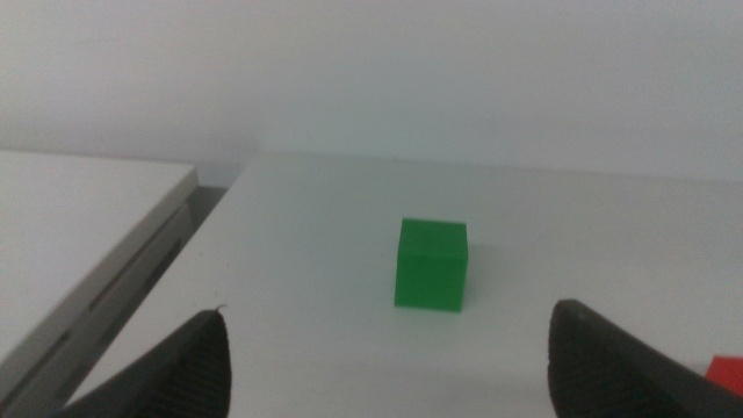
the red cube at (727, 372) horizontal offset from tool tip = Right 18.0 cm.
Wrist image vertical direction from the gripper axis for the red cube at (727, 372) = Down.
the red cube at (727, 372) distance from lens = 27.4 cm.
